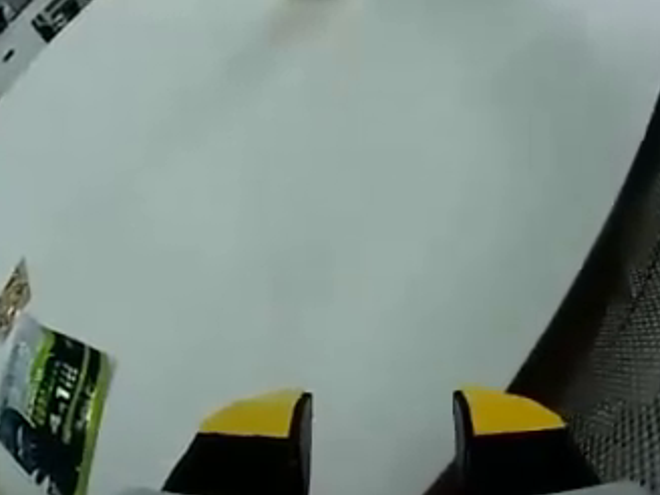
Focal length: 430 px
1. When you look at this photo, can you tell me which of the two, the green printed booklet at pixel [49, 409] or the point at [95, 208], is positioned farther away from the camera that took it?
The point at [95, 208]
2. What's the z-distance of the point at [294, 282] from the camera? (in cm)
Approximately 21.2cm
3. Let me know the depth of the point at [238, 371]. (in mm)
Approximately 200mm
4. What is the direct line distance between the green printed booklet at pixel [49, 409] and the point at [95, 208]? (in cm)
Approximately 16.8cm
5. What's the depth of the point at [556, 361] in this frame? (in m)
Approximately 0.158m
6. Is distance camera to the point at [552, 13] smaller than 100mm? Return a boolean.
False
